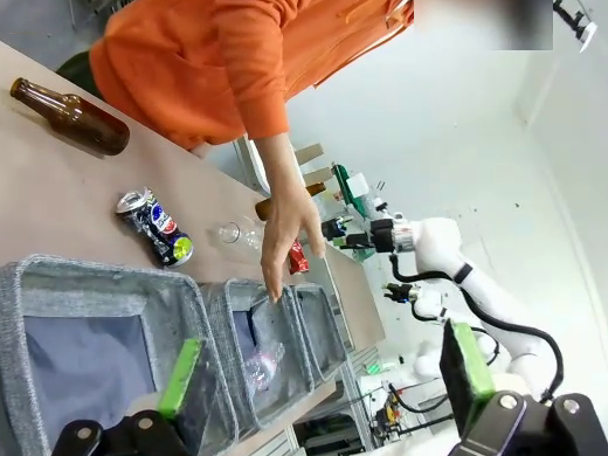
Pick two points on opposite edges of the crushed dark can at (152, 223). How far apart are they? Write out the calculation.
True size ≈ 13.2 cm
Opposite edges: (126, 194), (186, 261)
Size in pixels = √((186 - 126)² + (261 - 194)²) = 90 px
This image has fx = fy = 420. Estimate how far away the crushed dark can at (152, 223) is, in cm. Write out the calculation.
Distance = focal length × true size / size in pixels = 420 × 13.2 / 90 = 61.6 cm
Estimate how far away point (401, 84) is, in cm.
322.7
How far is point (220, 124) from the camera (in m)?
0.831
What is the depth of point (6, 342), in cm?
28.2
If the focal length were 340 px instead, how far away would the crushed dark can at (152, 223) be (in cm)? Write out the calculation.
Distance = focal length × true size / size in pixels = 340 × 13.2 / 90 = 49.9 cm
